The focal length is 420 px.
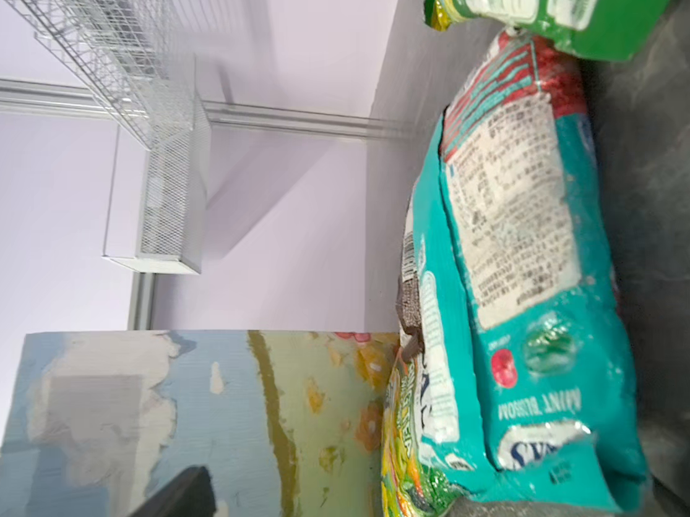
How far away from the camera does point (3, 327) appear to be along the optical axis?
790 mm

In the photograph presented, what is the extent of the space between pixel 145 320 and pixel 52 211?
0.25m

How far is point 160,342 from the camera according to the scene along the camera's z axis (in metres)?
0.30

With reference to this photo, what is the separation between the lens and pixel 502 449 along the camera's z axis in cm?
11.7

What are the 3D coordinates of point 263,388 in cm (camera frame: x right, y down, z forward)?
(-5.2, 8.3, 30.1)

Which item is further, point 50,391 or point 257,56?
point 257,56

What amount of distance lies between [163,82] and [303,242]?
326 mm

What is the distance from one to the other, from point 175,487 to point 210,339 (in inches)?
8.58

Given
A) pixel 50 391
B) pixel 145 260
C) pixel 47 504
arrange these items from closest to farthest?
pixel 47 504 → pixel 50 391 → pixel 145 260

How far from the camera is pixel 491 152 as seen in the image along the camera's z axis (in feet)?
0.40

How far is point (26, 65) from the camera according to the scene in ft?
2.55

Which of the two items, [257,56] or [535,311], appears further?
[257,56]

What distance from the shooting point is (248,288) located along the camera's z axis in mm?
808

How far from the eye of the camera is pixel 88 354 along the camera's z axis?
277mm

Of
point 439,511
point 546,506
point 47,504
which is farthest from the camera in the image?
point 47,504

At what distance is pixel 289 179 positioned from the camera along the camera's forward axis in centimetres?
84.3

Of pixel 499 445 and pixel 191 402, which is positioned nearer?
pixel 499 445

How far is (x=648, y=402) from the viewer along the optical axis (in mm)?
93

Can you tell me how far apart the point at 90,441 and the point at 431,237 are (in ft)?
0.70

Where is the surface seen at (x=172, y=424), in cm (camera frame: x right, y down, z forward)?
(-9.9, 9.2, 27.1)

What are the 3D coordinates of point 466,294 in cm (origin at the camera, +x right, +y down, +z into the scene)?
(4.3, 1.2, 14.0)

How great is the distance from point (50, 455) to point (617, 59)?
0.958ft
